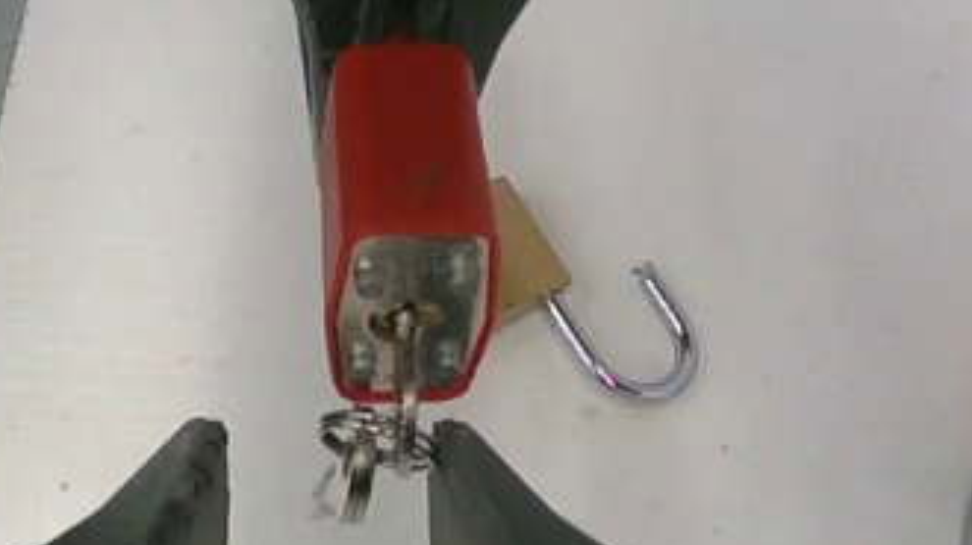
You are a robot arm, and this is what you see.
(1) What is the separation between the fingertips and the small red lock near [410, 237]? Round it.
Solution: 0.04 m
